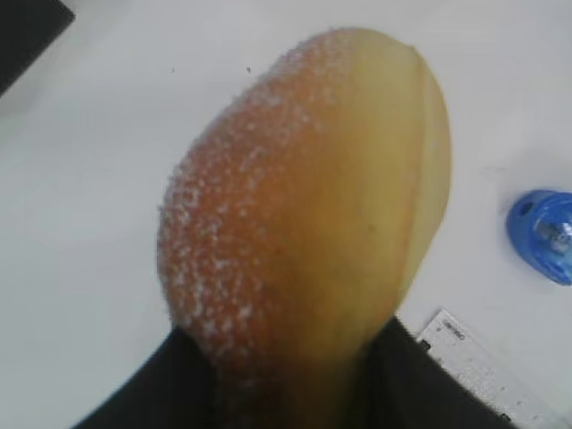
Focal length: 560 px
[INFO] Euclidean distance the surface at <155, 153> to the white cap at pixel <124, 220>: No white cap visible
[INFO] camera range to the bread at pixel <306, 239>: 87 mm
